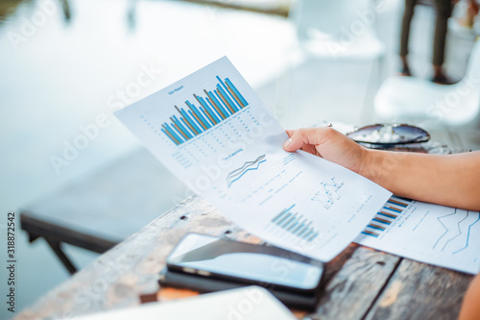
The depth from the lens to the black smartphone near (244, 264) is 749 millimetres.
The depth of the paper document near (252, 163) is 830 millimetres.
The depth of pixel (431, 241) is 804 millimetres.
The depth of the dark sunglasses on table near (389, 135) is 1098 millimetres.
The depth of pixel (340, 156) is 929 millimetres.
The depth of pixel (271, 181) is 820 millimetres.
